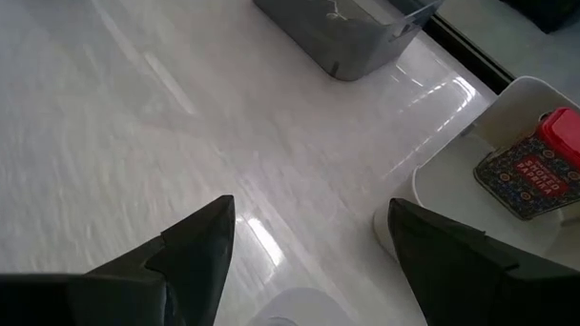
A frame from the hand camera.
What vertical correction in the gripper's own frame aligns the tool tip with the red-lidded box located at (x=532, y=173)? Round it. 0.05 metres down
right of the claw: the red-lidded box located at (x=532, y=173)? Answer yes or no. Yes
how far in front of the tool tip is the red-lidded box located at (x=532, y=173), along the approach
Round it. 0.14 metres
